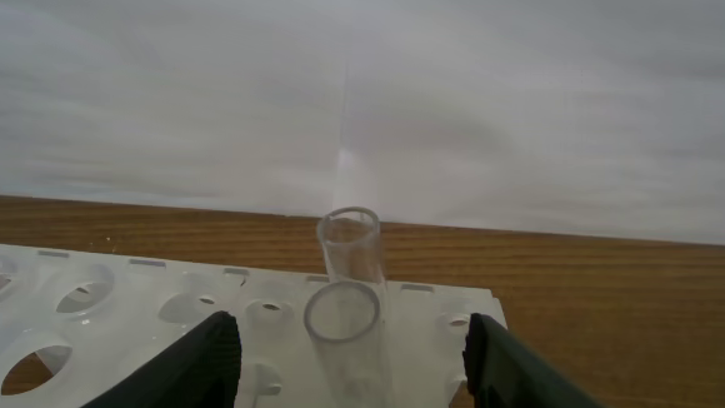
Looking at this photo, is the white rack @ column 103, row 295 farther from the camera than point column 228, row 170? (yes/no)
no
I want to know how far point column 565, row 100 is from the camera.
26.1 centimetres
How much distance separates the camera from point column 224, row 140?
27.2 centimetres
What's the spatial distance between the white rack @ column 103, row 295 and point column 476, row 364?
11.5 centimetres
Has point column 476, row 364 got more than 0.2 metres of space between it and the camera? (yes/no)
no
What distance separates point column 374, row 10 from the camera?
22.7 centimetres
